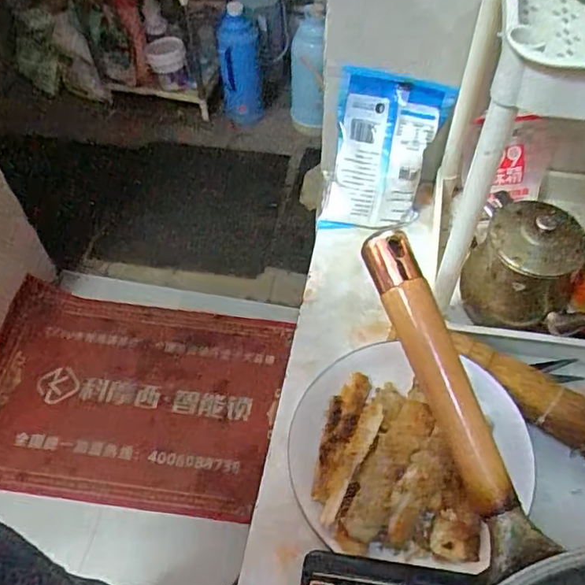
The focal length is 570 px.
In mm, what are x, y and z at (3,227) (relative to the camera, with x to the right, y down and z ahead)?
(-682, -152, 1374)

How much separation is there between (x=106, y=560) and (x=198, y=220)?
1039mm

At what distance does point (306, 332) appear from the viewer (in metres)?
0.553

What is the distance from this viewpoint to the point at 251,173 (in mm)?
1812

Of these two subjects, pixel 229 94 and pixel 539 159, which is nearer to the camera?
pixel 539 159

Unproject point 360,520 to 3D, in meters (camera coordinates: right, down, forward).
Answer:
(0.051, 0.170, 0.419)

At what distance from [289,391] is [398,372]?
0.329 ft

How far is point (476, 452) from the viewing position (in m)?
0.332

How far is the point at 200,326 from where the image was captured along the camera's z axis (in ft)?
4.705

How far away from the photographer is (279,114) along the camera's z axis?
1.876m

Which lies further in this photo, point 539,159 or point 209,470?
point 209,470

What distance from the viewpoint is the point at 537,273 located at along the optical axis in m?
0.464

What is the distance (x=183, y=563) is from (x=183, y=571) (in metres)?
0.014

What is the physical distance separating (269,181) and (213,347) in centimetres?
64.6

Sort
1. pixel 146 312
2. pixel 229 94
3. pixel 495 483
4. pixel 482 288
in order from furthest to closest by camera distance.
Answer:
1. pixel 229 94
2. pixel 146 312
3. pixel 482 288
4. pixel 495 483

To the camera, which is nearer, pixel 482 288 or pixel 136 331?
pixel 482 288

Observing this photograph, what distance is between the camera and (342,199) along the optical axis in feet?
2.041

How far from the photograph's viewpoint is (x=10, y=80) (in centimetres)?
181.6

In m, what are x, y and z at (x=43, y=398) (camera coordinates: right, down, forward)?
(-0.563, 0.241, 1.305)

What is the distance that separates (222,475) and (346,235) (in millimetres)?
747

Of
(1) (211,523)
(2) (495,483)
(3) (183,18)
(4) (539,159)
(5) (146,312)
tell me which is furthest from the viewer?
(3) (183,18)

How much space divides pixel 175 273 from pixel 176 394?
36.0cm

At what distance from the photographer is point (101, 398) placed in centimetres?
130.1
